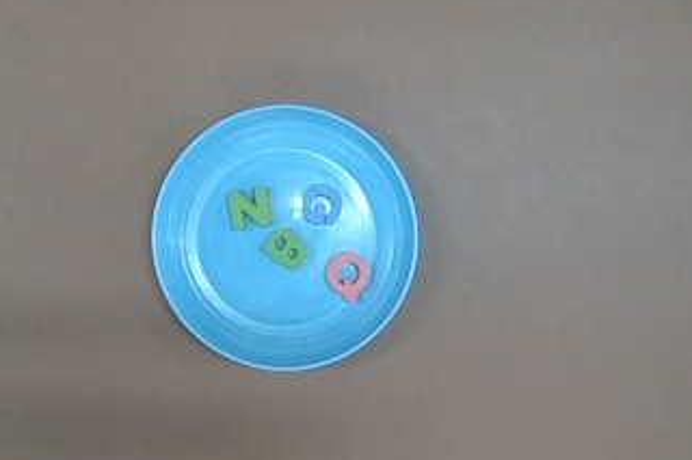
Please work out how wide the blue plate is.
Approx. 19.9 centimetres
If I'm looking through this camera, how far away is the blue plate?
Approx. 64.2 centimetres
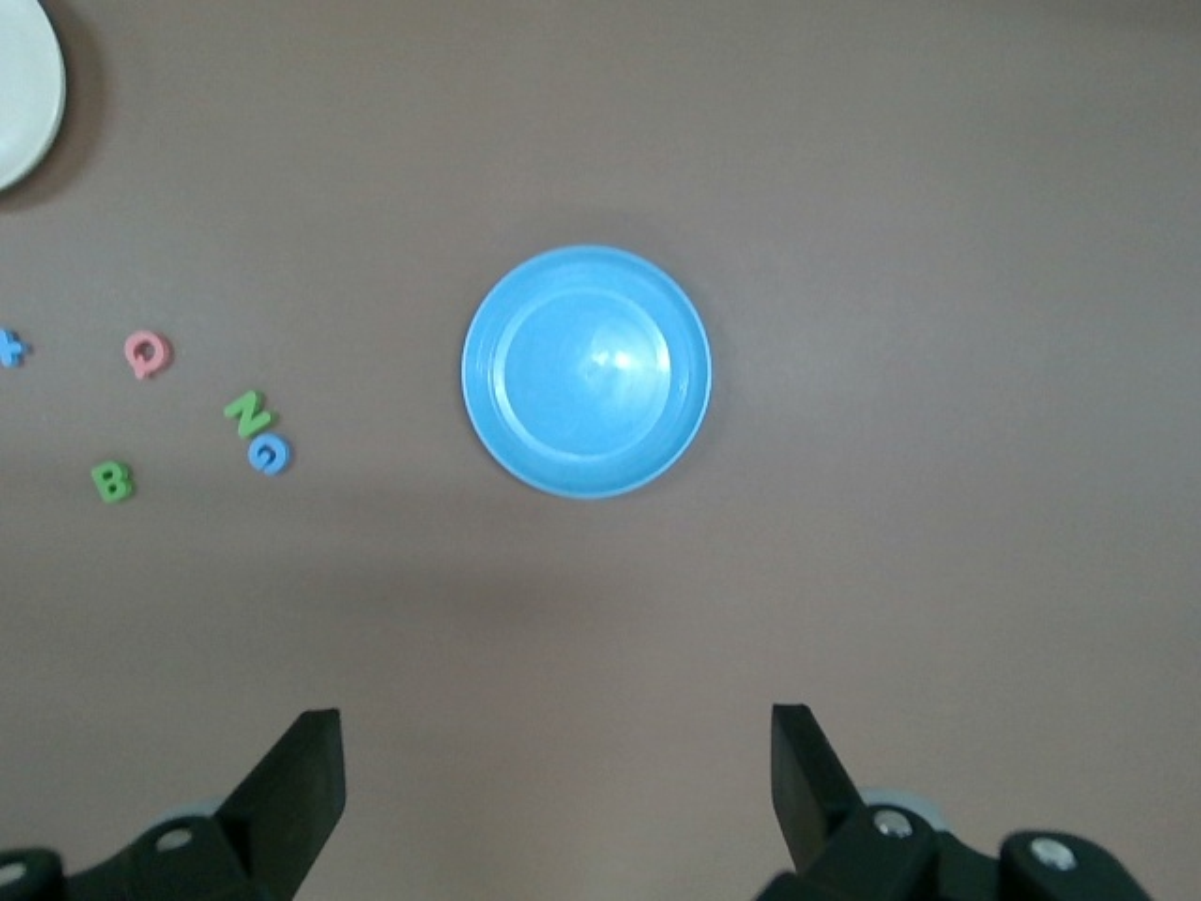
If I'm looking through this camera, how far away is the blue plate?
Approx. 59.3 centimetres
